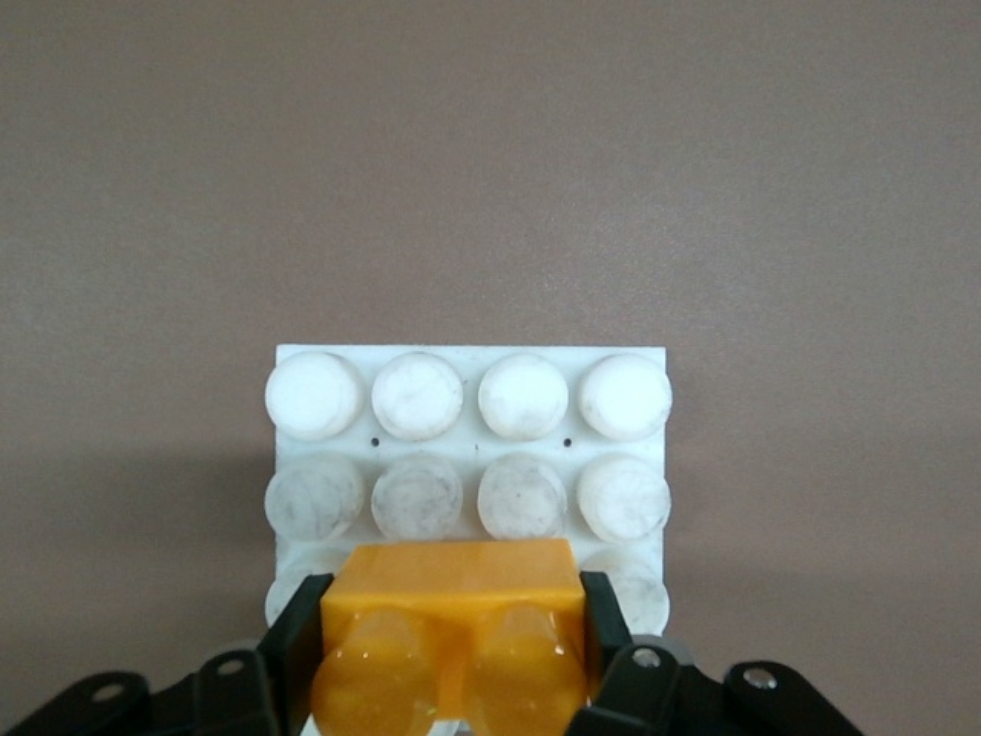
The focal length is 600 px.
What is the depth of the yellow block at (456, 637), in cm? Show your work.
Physical size ≈ 5.8 cm
Opposite edges: (325, 637), (581, 637)
Size in pixels = 581 − 325 = 256 px
Depth = focal length × physical size ÷ size in pixels = 600 × 5.8 ÷ 256 = 13.6 cm
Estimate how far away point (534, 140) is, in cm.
19.7
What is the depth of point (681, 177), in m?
0.198
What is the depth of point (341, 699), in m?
0.119
